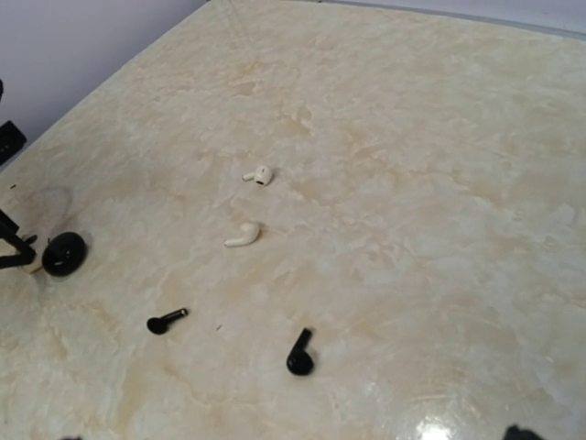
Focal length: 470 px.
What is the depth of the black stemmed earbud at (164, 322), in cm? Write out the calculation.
Actual size ~ 2.8 cm
Edges: (147, 329), (182, 317)
Apparent size = sqrt((182 - 147)**2 + (329 - 317)**2) = 37 px
Depth = focal length * actual size / apparent size = 470 * 2.8 / 37 = 35.6 cm
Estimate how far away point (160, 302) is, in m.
0.37
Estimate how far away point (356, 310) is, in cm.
29.8
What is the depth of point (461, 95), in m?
0.39
